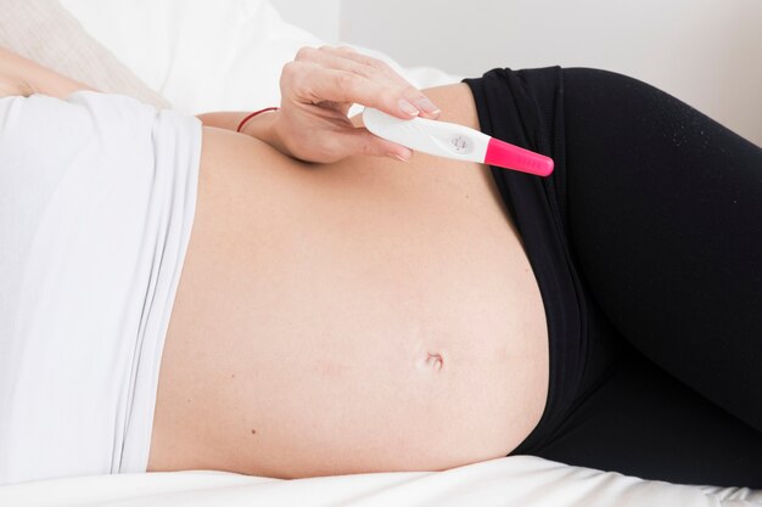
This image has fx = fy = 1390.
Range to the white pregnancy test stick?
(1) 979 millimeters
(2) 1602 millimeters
1
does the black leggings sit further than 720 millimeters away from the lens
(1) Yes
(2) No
1
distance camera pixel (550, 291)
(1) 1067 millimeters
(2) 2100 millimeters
1
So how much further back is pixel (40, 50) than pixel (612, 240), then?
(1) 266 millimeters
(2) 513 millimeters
1
